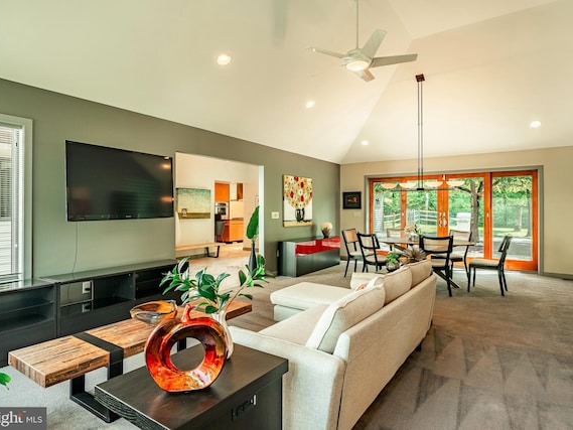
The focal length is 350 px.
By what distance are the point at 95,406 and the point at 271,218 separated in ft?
15.2

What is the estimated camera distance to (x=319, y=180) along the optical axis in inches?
327

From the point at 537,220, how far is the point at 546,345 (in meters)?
4.54

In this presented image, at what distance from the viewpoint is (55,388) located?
266 cm

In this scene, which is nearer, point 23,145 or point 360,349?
point 360,349

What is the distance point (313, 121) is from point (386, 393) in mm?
4951

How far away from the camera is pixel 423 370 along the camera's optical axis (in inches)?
111

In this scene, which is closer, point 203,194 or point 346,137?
point 346,137

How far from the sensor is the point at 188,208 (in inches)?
347

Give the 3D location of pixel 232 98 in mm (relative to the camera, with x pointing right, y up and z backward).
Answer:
(-750, 1624, -4874)

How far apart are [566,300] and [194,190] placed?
7.77m

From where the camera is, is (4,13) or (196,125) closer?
(4,13)

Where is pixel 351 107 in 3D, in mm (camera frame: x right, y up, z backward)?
(1227, 2012, -6466)

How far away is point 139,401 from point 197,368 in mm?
237

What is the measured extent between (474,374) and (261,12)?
3995mm

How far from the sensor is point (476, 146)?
7.20 meters

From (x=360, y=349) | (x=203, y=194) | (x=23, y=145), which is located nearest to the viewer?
(x=360, y=349)

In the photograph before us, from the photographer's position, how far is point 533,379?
2.67 m

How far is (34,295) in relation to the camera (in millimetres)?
3470

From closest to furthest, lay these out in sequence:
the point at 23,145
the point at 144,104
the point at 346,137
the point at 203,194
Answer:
the point at 23,145
the point at 144,104
the point at 346,137
the point at 203,194

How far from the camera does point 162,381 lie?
141 centimetres

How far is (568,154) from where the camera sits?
6.48m

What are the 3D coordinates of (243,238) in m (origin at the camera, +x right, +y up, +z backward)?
(-1.41, -0.76, -11.52)
